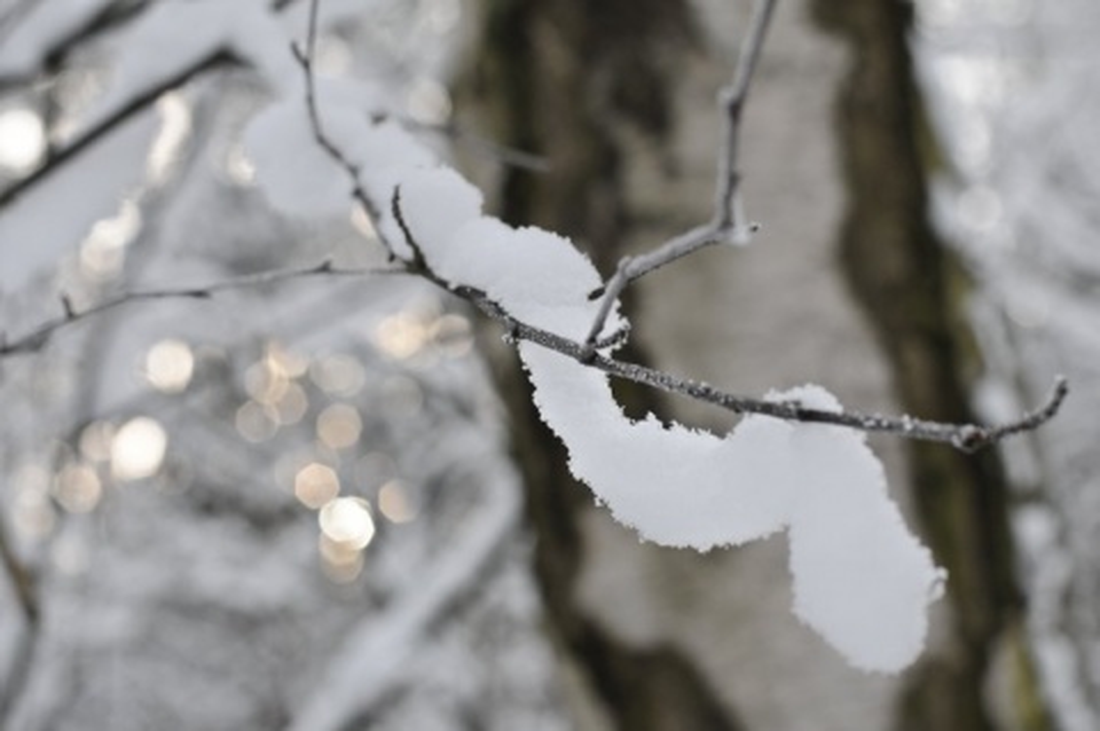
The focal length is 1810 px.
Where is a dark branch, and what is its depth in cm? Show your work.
Location: (773, 406)
Edges: (457, 292), (1048, 420)
Size in pixels = √((1048 − 457)² + (420 − 292)²) = 605 px
Real size ≈ 15.0 cm
Distance from the camera = focal length × real size / size in pixels = 1810 × 15.0 / 605 = 44.9 cm
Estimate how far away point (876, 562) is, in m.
0.491
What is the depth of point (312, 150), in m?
0.700
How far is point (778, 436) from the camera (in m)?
0.503
